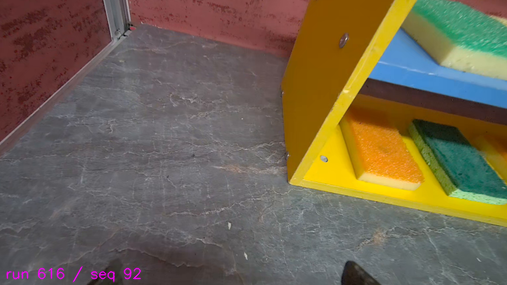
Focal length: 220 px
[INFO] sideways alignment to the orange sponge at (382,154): right 181 mm
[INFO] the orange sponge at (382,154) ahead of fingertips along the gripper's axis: 167 mm
